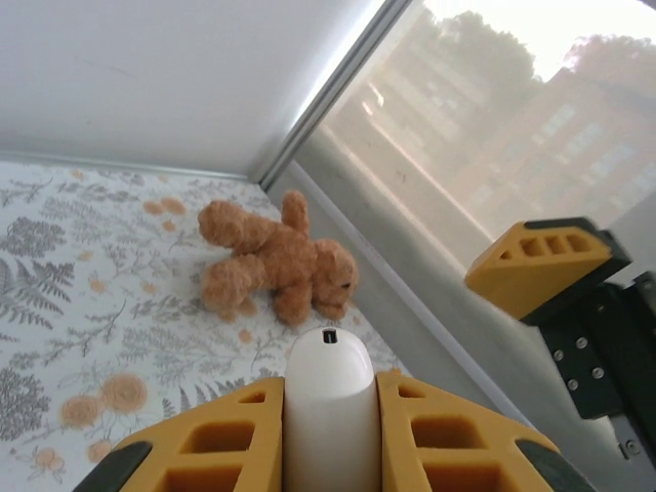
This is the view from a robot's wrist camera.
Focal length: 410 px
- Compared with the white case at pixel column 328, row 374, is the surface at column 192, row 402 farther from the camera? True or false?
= true
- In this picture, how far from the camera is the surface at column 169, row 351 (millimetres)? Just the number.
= 444
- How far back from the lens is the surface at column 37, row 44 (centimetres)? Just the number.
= 47.5
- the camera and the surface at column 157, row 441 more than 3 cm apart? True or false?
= true
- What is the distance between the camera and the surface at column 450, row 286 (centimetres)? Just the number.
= 79.8
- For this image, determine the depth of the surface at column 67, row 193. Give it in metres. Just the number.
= 0.512
